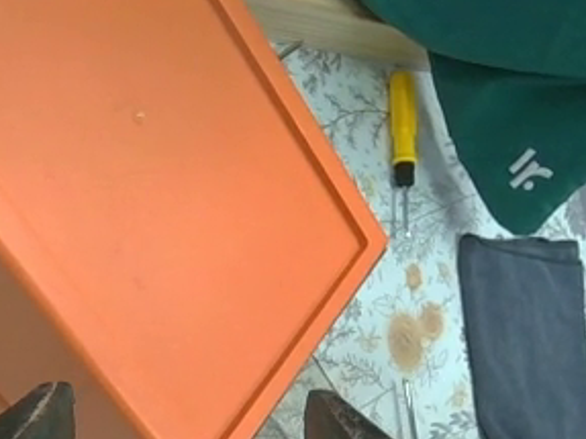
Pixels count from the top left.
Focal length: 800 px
Q1. Tell me the distance from the camera to the spot at pixel column 370, row 335.
A1. about 588 mm

Q2. How far off is the spot at pixel column 527, row 309 from whoever took this picture?
A2. about 739 mm

Q3. What is the depth value of the spot at pixel column 484, row 333?
A3. about 689 mm

